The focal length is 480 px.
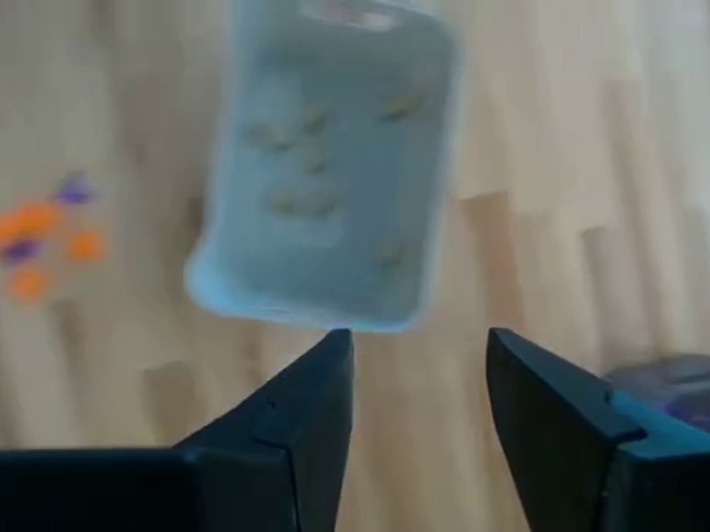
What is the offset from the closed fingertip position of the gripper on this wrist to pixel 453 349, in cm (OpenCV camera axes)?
(6.2, 4.8, 26.9)

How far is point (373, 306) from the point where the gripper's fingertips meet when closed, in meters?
0.237

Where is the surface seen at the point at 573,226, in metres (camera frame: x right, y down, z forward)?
(0.178, -0.032, 0.380)

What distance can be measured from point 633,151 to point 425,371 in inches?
9.79

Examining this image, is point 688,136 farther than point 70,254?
Yes

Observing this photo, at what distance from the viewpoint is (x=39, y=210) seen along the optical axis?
34.5 cm

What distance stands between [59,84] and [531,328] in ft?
1.287

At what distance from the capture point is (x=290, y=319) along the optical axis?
0.286m

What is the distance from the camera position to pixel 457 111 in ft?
1.206

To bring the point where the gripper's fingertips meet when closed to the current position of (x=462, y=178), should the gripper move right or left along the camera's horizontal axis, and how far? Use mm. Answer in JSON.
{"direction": "right", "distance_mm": 67}

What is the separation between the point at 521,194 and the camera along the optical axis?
0.375 meters

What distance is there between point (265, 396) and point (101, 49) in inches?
14.16

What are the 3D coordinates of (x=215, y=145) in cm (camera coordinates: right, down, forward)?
(-10.0, -8.7, 35.3)

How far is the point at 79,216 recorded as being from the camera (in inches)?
13.70

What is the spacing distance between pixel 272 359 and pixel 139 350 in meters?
0.095

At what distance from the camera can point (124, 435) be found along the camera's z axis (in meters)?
0.359

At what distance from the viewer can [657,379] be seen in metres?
0.349

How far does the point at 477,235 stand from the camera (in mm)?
374

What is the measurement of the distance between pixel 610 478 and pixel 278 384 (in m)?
0.048

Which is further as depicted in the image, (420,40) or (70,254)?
(70,254)

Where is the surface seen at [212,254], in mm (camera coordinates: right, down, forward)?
(-91, -7, 315)

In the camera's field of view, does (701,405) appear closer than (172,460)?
No

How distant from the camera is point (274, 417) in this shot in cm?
6.6

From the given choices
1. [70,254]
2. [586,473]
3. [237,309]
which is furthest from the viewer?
[70,254]

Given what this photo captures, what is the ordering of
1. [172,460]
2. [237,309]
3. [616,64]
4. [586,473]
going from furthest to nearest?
[616,64], [237,309], [586,473], [172,460]

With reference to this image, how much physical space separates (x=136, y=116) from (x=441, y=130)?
215 mm

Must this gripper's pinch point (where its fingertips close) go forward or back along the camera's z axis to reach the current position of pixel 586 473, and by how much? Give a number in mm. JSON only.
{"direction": "back", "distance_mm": 45}
